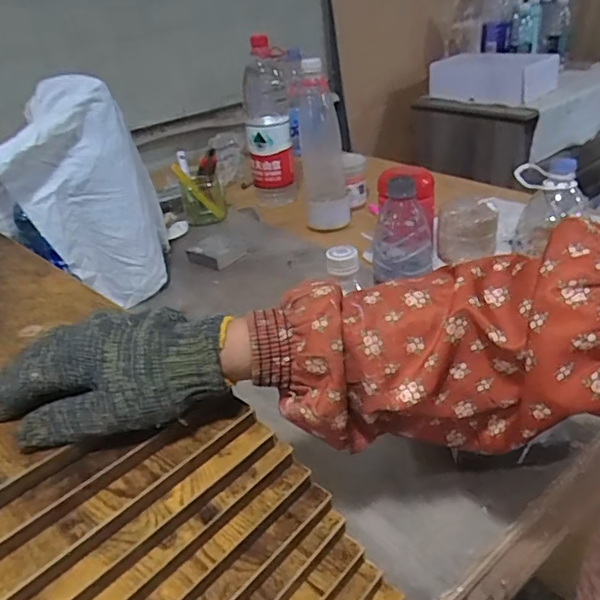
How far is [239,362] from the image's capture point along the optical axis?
0.343 m

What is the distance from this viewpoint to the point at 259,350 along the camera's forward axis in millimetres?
340

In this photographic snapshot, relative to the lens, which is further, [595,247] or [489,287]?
[489,287]

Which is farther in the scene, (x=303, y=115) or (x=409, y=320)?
(x=303, y=115)

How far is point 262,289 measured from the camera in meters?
0.853

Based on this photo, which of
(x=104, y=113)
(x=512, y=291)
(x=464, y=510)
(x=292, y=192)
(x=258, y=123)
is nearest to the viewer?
(x=512, y=291)

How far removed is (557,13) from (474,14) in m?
0.239

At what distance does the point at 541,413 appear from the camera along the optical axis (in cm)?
29.9

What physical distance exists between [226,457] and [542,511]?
28.3 cm

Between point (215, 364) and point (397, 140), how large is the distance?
1445 millimetres

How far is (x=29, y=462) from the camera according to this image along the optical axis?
321mm

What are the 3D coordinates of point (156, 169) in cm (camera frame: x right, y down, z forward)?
(-37.4, -34.0, 143.2)

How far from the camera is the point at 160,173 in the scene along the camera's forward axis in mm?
1450

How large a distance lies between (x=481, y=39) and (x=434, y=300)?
5.258 feet

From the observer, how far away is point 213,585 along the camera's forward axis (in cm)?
31.9

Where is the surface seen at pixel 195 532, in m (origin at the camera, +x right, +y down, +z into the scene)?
(-0.063, 0.139, 0.329)

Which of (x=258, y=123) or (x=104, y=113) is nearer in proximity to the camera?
(x=104, y=113)

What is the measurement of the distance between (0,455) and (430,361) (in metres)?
0.264

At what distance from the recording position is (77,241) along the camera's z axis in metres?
0.742

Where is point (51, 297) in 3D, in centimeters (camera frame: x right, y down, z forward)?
(-22.5, -0.3, 49.7)

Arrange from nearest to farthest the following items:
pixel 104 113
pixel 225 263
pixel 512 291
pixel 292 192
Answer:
pixel 512 291, pixel 104 113, pixel 225 263, pixel 292 192

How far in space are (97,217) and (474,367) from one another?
577mm

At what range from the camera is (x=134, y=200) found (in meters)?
0.765
